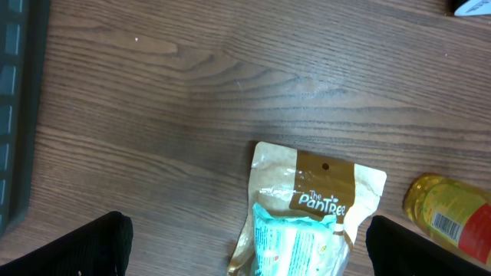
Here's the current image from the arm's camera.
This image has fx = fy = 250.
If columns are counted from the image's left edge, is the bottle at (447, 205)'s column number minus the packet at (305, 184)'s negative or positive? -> Positive.
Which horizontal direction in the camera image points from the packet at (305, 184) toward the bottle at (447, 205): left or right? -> Right.
